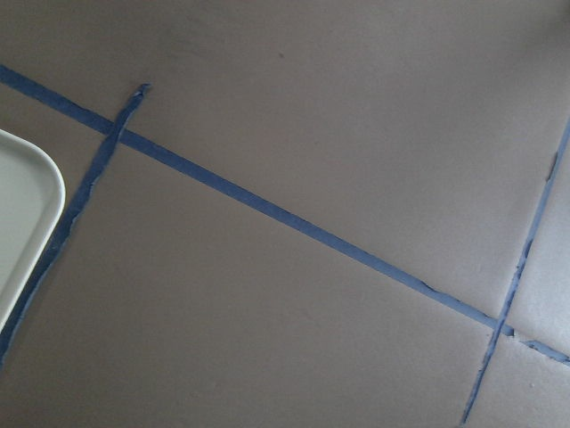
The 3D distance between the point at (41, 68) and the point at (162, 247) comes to 0.136 metres.
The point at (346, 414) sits 0.356 metres from the camera.
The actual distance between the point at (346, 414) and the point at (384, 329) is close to 0.079 metres.
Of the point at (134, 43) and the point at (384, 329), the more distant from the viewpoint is the point at (384, 329).
